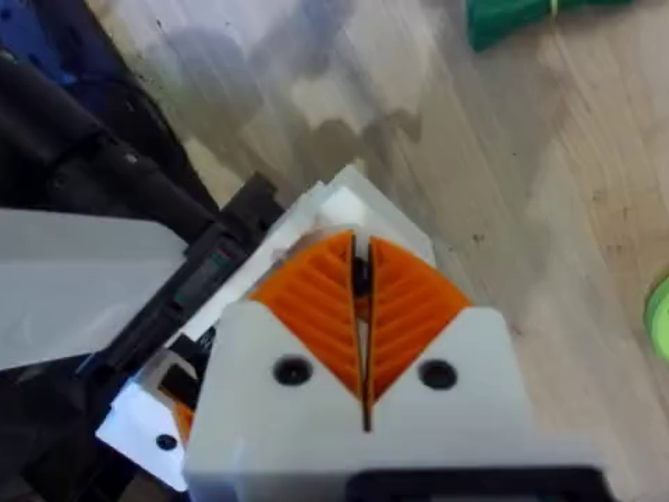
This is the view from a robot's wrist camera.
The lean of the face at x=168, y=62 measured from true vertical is 90 degrees.
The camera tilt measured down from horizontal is 60 degrees.
